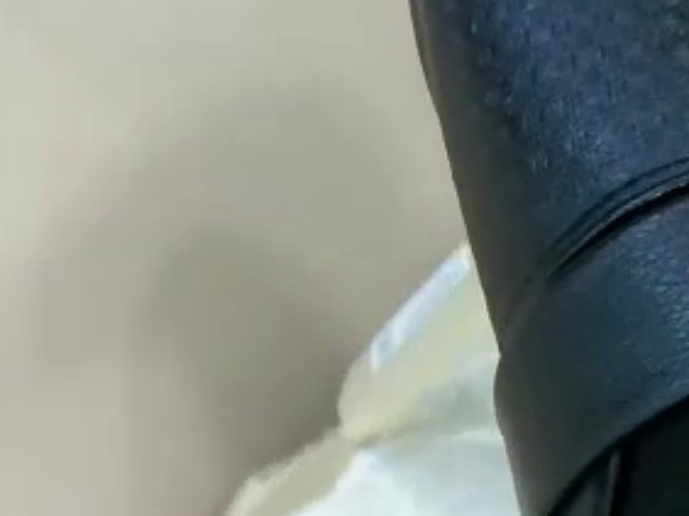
Assess if the point at (30, 365) is at a larger distance from the camera than the point at (670, 302). Return a boolean.
Answer: true
Depth estimate for the point at (362, 319), please. (Unit: centimeters)
Answer: 38.2 cm from the camera.
Work out whether the point at (660, 487) or the point at (1, 150) is the more distant one.
Answer: The point at (1, 150) is the more distant one.
The point at (72, 152) is how far from the camera in centimeters?
Answer: The depth is 39.0 cm.
